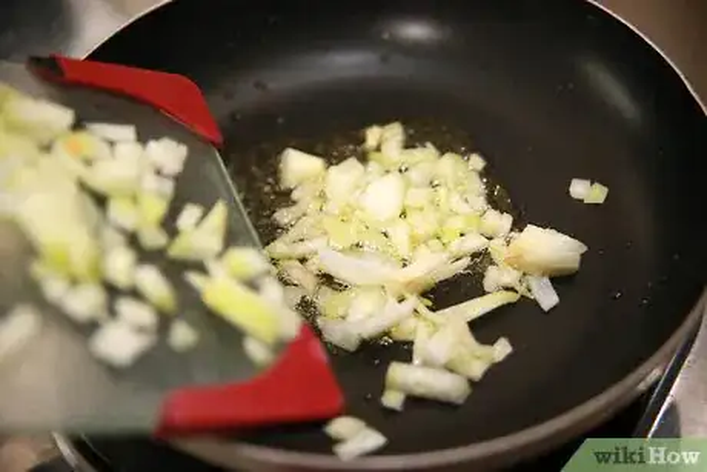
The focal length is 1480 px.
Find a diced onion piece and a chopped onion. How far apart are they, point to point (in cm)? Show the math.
Diced onion piece: at (480, 305), depth ≈ 49.6 cm
Chopped onion: at (428, 383), depth ≈ 47.1 cm
Difference in the image plane ≈ 3.0 cm
Depth difference = 49.6 − 47.1 = 2.5 cm
Straight-line distance = √(difference in the image plane² + depth difference²) = √(3.0² + 2.5²) = 3.9 cm
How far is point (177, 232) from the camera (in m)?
0.470
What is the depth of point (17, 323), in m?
0.433
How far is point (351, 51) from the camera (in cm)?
58.3
